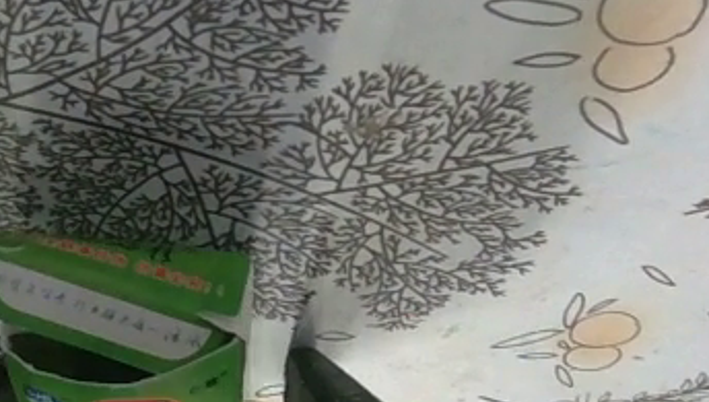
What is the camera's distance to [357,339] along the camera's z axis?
0.14 metres

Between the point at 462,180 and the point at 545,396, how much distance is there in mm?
58

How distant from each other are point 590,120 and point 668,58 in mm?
11

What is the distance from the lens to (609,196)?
4.89 inches

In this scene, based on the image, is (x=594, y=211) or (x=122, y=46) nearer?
(x=122, y=46)

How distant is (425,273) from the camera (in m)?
0.13

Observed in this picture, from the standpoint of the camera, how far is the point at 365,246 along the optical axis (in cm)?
12.8

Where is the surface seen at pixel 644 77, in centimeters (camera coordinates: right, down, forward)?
(3.1, -1.4, 11.0)

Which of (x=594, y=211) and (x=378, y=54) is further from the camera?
(x=594, y=211)

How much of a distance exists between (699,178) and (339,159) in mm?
45

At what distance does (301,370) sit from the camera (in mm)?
137

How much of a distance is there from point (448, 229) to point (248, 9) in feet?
0.15

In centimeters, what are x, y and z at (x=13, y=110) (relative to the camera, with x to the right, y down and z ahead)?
(-4.2, -1.1, 10.5)

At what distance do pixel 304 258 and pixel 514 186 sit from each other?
3.0cm

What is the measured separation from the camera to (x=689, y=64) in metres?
0.11

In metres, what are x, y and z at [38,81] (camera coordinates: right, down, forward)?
(-0.037, -0.014, 0.102)

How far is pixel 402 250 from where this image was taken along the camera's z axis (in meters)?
0.13

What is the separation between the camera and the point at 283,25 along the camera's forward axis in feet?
0.33

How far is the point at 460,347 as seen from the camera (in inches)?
5.83

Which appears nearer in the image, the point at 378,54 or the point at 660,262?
the point at 378,54

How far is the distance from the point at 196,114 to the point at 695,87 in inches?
2.23
